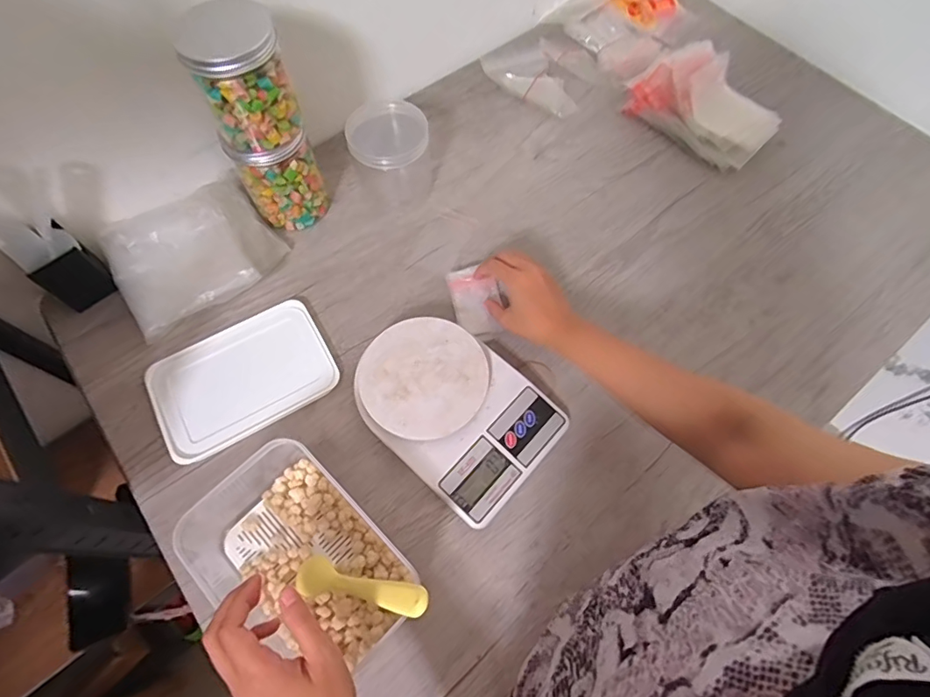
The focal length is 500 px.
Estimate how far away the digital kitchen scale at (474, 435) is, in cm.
51.7
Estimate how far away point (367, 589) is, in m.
0.399
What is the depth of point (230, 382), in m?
0.547
